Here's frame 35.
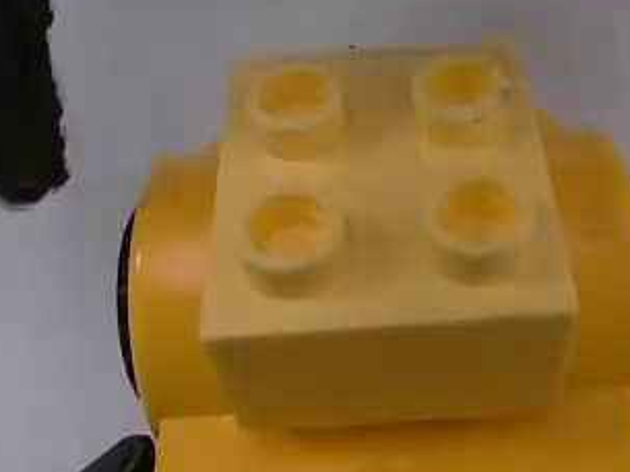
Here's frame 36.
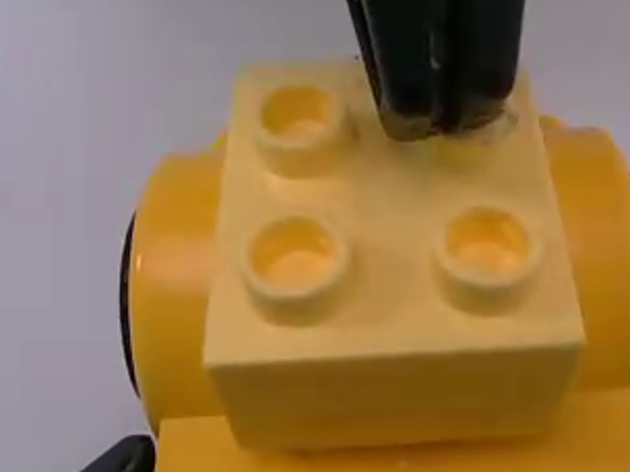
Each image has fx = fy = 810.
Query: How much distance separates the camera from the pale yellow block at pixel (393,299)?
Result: 2.8 inches.
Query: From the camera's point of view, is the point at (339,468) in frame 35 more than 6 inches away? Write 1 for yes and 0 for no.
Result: 0
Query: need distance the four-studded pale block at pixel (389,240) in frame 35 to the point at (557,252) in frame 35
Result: Best guess: 0.6 inches.
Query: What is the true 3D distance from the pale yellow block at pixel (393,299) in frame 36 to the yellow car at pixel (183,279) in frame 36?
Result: Close to 1.0 inches.
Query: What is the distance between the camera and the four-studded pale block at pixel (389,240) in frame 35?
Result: I'd estimate 3.0 inches.
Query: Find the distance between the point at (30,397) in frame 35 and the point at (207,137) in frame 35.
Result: Roughly 1.9 inches.
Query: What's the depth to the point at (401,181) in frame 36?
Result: The point at (401,181) in frame 36 sits about 3.0 inches away.
